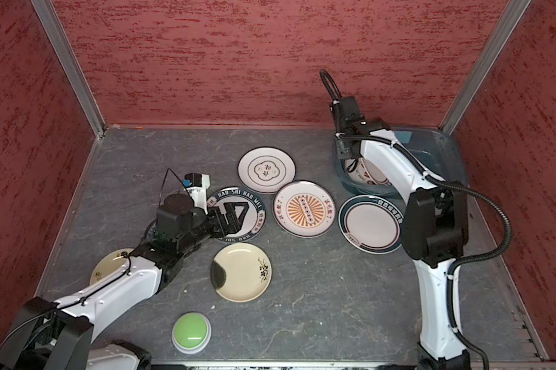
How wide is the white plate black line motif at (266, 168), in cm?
17.9
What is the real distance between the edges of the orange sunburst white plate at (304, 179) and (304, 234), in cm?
16.5
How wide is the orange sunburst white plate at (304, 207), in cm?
17.8
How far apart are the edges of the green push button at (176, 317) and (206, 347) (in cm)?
9.3
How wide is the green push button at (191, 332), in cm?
8.5
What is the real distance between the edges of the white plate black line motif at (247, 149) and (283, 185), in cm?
16.7
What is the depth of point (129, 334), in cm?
82.1
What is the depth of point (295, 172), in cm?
110.6
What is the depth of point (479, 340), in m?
0.821
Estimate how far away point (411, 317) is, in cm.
84.9
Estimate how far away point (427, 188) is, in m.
0.602
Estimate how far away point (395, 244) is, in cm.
95.8
